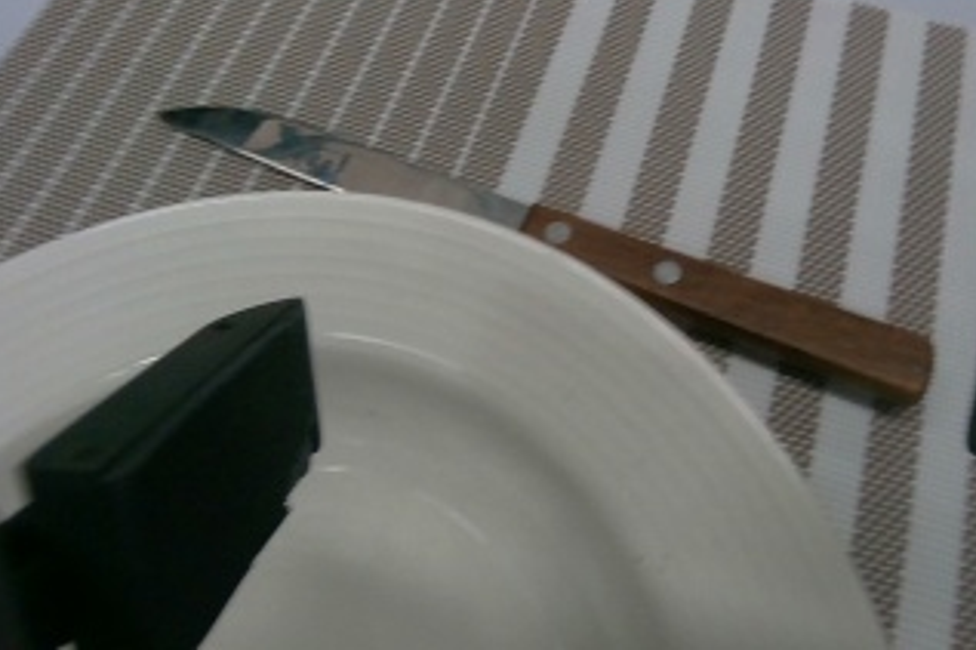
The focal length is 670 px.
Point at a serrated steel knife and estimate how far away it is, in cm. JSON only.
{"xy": [783, 325], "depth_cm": 15.1}
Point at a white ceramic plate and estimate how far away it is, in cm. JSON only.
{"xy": [552, 497], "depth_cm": 12.5}
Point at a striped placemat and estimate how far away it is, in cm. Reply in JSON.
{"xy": [829, 140], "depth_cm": 18.0}
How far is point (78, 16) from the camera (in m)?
0.198
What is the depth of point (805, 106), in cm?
18.4
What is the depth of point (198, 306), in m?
0.131
